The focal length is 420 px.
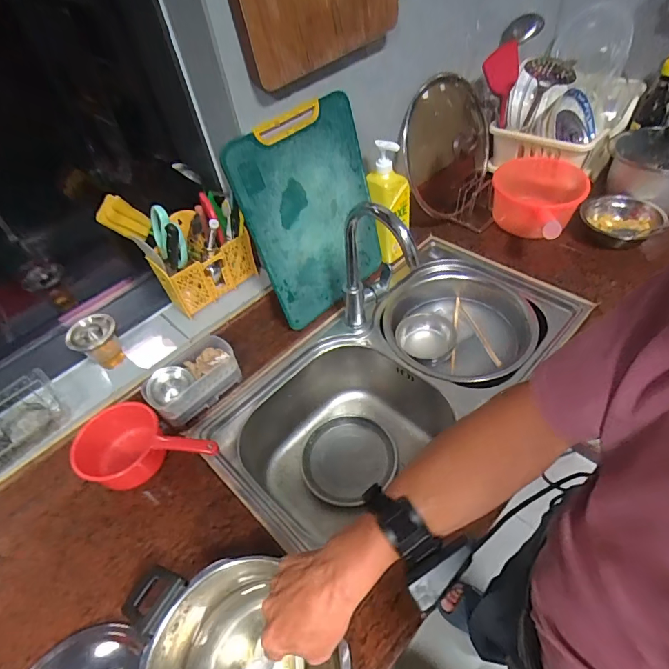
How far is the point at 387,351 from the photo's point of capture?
885mm

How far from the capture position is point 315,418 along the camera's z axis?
0.986m

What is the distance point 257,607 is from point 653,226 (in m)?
1.060

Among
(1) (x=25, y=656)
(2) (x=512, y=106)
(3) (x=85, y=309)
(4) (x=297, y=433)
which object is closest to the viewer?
(1) (x=25, y=656)

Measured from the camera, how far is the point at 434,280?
1028mm

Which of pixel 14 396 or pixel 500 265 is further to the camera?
pixel 500 265

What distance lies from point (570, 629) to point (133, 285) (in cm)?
87.4

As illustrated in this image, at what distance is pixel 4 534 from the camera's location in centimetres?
69.8

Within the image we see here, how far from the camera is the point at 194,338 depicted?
833 mm

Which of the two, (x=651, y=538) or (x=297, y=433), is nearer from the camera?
(x=651, y=538)

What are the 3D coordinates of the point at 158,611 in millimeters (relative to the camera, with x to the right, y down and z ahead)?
(-199, 314, 480)

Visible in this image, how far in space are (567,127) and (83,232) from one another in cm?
163.7

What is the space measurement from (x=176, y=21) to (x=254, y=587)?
2.642ft

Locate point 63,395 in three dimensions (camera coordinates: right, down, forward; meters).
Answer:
(-0.505, 0.114, 0.790)

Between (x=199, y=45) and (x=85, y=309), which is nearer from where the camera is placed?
(x=199, y=45)

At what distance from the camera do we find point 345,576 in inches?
14.68

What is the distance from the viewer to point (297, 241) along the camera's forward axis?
2.727 ft

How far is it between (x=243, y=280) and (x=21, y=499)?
54.6 cm

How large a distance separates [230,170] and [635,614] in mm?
703

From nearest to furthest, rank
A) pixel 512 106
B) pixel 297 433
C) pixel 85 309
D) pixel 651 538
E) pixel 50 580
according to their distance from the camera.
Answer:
pixel 651 538
pixel 50 580
pixel 85 309
pixel 297 433
pixel 512 106

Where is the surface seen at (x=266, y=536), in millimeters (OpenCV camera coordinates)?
(-103, 308, 646)

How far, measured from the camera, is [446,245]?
1.059 metres

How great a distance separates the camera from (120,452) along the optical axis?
774 millimetres
